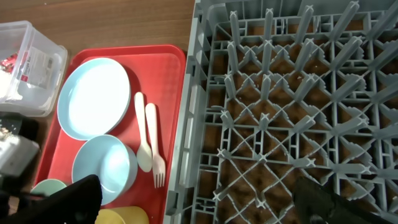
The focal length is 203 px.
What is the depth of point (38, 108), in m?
0.449
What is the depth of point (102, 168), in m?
0.392
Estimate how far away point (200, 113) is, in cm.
33.2
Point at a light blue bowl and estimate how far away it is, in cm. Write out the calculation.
Pixel: (102, 168)
Opposite edges: (80, 148), (129, 187)
Size in the image = sqrt((129 - 80)^2 + (187 - 148)^2) = 63 px
Real size: about 11.6 cm
Distance from the camera = focal length * real size / size in the image = 203 * 11.6 / 63 = 37.4 cm
